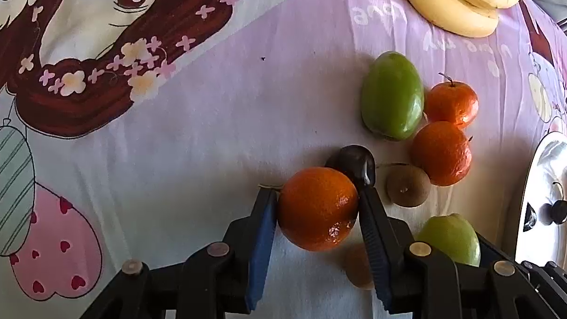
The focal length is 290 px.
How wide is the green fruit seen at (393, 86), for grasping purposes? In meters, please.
About 0.036m.
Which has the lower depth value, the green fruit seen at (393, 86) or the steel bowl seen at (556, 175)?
The green fruit.
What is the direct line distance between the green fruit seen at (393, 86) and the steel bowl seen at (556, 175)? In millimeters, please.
About 266mm.
